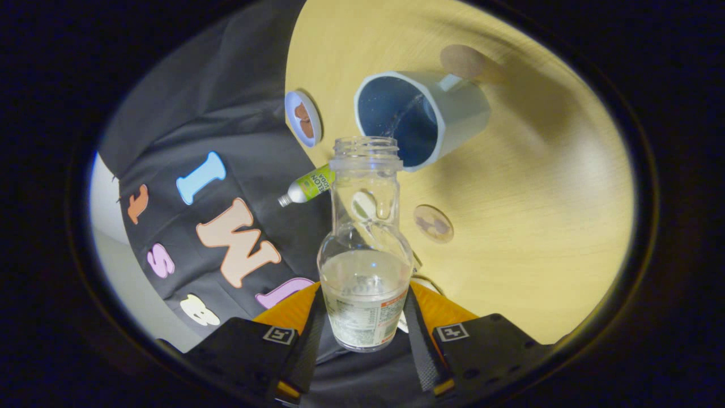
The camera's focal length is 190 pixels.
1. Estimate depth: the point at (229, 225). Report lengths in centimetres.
About 65.3 cm
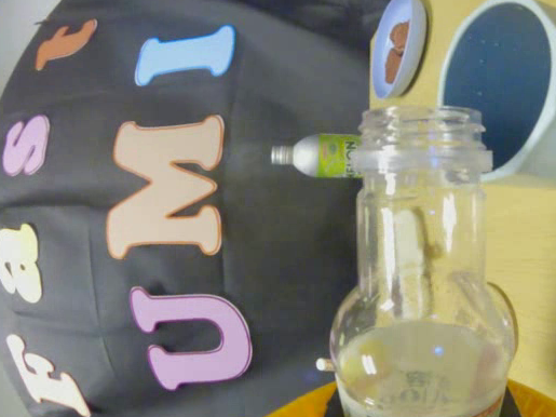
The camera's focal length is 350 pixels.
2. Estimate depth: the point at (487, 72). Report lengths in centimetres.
About 13.5 cm
